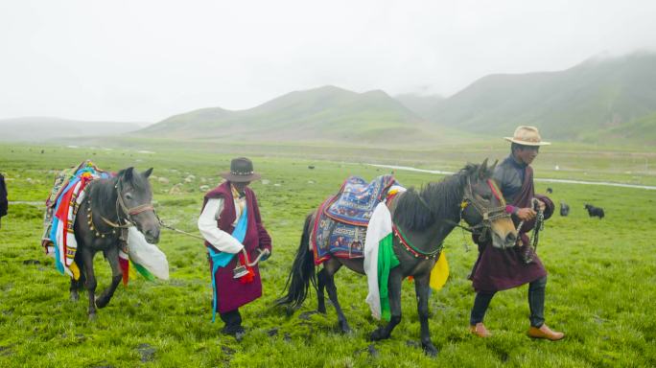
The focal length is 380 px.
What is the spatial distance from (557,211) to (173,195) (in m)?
24.3

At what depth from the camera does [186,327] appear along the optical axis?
5.51m

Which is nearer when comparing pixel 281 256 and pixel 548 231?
pixel 281 256

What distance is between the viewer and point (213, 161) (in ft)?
189

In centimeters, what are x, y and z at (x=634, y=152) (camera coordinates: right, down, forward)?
(6264, -637, 7669)

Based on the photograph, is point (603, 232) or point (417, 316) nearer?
point (417, 316)

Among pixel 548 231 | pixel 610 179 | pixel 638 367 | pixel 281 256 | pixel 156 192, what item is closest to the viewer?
pixel 638 367

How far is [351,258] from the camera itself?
533cm

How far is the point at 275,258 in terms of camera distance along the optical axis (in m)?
9.51

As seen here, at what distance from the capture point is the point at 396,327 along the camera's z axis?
18.6 ft

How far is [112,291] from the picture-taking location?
573 centimetres

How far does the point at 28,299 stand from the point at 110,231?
2.09 metres

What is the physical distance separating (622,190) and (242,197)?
39.5 meters

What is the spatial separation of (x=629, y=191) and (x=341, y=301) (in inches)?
1471

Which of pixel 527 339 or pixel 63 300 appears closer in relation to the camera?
pixel 527 339

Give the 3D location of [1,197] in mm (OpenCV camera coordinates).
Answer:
(-6556, 279, 7531)

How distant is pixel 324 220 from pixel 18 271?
21.2 ft

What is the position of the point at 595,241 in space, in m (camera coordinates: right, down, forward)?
(10.09, 2.19, 14.17)

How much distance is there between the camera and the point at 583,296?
22.2 feet

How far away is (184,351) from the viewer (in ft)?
15.5

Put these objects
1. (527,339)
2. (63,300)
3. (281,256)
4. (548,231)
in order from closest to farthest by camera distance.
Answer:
(527,339) → (63,300) → (281,256) → (548,231)

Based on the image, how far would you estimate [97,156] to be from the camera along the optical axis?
5638cm

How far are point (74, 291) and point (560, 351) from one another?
7430 millimetres
